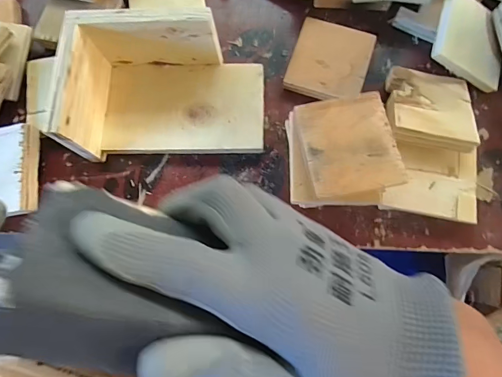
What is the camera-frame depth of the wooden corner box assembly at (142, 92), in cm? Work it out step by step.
Edge pixels: (52, 86), (264, 86)
Real span across the view ≈ 21.9 cm
Span in pixels = 264 − 52 = 212 px
Focal length ≈ 360 px
Depth = focal length × real span / span in pixels = 360 × 21.9 / 212 = 37.2 cm
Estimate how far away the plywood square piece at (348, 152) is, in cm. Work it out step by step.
Edge pixels: (333, 99), (363, 194)
Real span across the view ≈ 9.1 cm
Span in pixels = √((363 − 333)² + (194 − 99)²) = 100 px
Depth = focal length × real span / span in pixels = 360 × 9.1 / 100 = 32.8 cm
